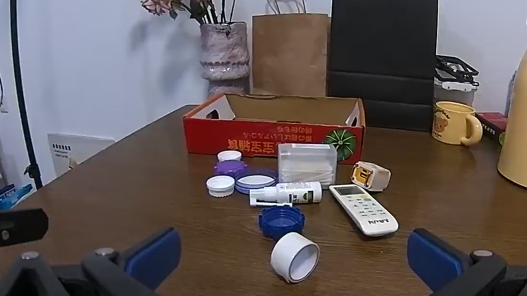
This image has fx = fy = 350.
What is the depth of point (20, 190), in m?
1.341
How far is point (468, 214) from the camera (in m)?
0.450
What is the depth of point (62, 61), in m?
1.108
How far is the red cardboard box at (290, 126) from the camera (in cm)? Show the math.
True size ~ 32.7 cm
Edges: (183, 119), (363, 132)
Size in pixels = sqrt((363 - 183)**2 + (132 - 119)**2) = 180 px
Depth = focal length * true size / size in pixels = 350 * 32.7 / 180 = 63.6 cm
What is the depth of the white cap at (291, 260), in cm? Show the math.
True size ~ 4.4 cm
Edges: (281, 276), (307, 238)
Size in pixels = sqrt((307 - 281)**2 + (276 - 238)**2) = 46 px
Depth = focal length * true size / size in pixels = 350 * 4.4 / 46 = 33.5 cm
